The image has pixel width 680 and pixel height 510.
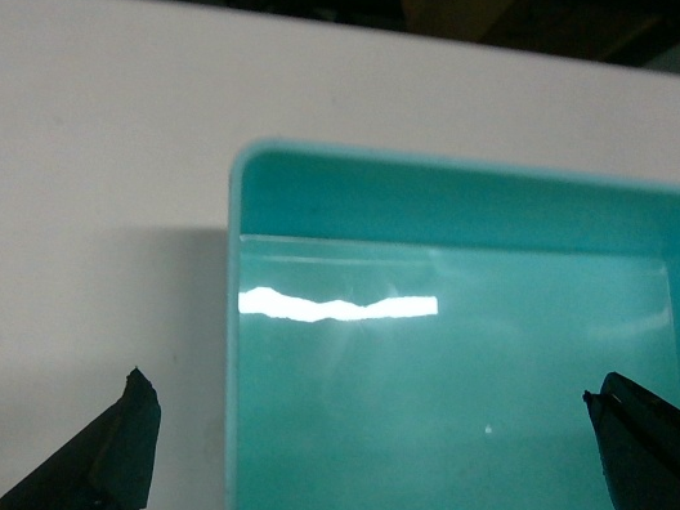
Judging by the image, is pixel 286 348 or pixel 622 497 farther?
pixel 286 348

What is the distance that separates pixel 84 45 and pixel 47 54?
0.73 inches

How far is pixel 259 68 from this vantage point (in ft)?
0.972

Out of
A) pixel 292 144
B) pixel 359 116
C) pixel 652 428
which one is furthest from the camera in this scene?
pixel 359 116

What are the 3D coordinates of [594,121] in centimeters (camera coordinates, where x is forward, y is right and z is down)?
(36.1, 17.3, -9.1)

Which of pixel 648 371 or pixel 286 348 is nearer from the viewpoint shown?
pixel 286 348

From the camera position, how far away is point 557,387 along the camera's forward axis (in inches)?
11.91

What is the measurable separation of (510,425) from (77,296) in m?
0.236

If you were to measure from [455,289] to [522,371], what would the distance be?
0.062m

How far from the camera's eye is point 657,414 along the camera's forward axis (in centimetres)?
8.4

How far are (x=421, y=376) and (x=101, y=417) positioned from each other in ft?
0.704

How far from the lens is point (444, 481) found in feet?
0.882

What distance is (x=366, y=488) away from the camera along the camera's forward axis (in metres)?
0.255

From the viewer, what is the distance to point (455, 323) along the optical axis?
0.955ft

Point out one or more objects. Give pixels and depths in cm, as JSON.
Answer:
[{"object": "blue box", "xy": [451, 389], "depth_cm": 28.2}]

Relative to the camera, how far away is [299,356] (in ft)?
0.851

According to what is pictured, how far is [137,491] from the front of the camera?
0.085 metres

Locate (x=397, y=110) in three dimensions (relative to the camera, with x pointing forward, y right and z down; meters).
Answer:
(0.314, 0.034, -0.086)
